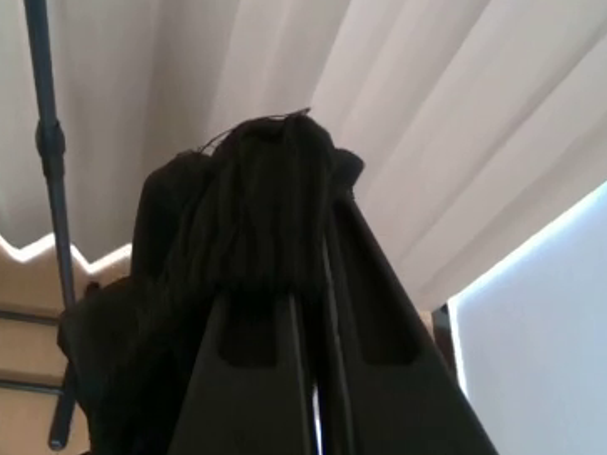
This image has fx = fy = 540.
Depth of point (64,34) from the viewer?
around 31.6 inches
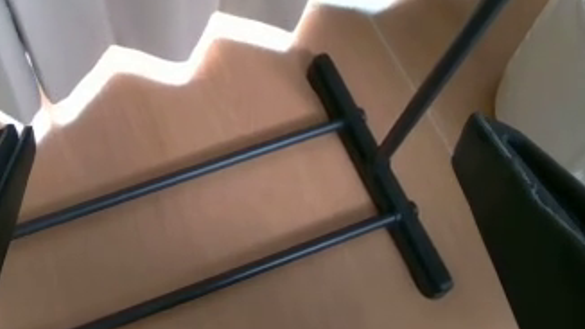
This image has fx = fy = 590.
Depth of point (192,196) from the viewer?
around 33.3 inches
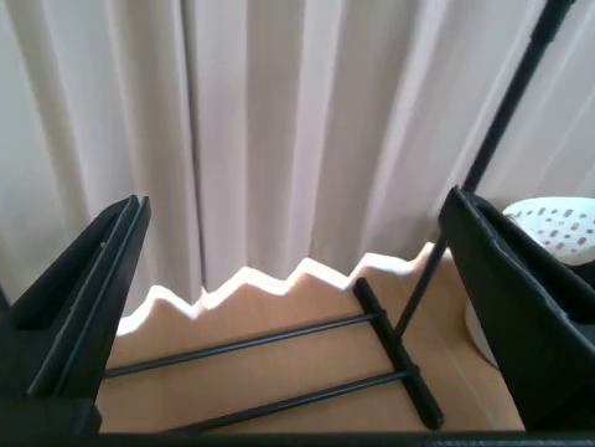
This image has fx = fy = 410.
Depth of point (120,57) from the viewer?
around 24.6 inches
